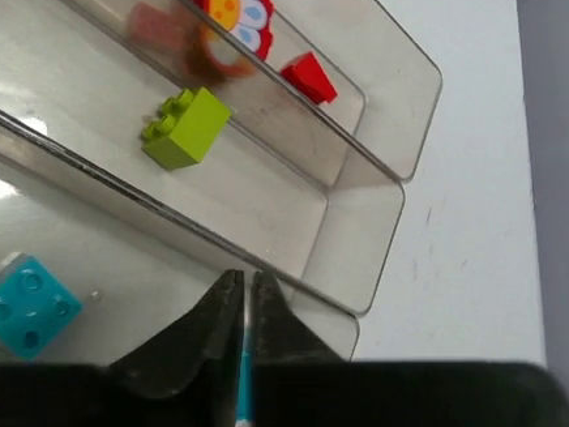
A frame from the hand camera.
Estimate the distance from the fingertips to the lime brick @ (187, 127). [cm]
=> approximately 11.0 centimeters
